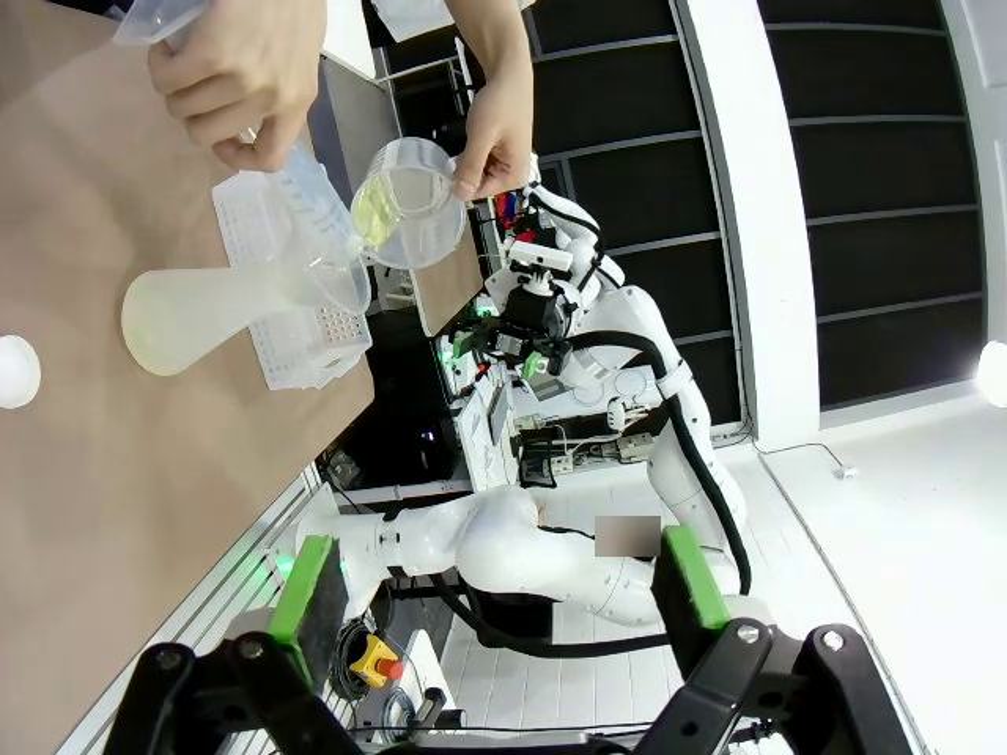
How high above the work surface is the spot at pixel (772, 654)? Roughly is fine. 43 centimetres
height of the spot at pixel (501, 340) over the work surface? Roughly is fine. 30 centimetres
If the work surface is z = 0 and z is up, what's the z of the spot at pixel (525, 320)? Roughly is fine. 33 centimetres
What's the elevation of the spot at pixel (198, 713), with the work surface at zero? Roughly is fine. 31 centimetres
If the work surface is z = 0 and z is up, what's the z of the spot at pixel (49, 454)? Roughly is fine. 0 centimetres
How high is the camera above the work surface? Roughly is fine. 40 centimetres
